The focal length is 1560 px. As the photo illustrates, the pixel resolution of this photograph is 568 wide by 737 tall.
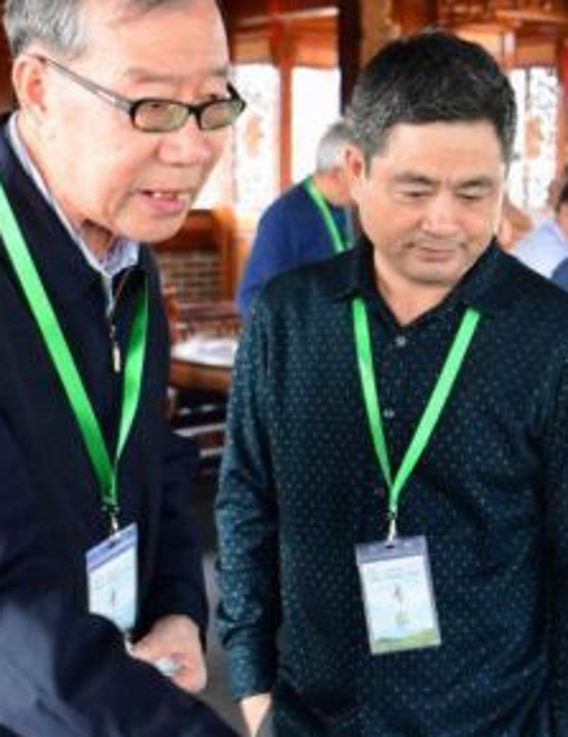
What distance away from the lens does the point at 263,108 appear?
11.9 m

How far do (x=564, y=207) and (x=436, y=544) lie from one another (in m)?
4.05

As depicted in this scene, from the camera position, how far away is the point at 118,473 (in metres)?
1.61

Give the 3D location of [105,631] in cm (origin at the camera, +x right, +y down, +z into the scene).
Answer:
(-14, 21, 125)

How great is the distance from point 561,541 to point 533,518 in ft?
0.15

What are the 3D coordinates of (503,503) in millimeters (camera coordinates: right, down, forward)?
(272, 168, 1917)

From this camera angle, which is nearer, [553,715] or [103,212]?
[103,212]

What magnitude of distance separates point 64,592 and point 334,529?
750 millimetres

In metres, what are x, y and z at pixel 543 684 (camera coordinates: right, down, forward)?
(0.33, 0.41, 1.97)

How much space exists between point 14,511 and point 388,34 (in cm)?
678

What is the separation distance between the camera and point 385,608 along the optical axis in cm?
188

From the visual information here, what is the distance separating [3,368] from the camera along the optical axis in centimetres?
142

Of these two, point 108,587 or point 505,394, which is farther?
point 505,394

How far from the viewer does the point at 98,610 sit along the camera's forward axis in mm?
1547

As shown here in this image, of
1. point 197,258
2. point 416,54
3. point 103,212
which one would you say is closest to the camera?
point 103,212

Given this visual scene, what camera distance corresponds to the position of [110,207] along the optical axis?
1476mm

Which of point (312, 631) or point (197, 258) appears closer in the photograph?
point (312, 631)

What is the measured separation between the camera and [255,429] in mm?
2072

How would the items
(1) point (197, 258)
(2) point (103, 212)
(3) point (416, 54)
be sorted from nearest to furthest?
1. (2) point (103, 212)
2. (3) point (416, 54)
3. (1) point (197, 258)

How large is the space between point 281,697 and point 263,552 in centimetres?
20

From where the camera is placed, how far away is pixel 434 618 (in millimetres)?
1889

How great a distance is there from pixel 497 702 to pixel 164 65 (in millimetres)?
933

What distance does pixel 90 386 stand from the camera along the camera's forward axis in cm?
155
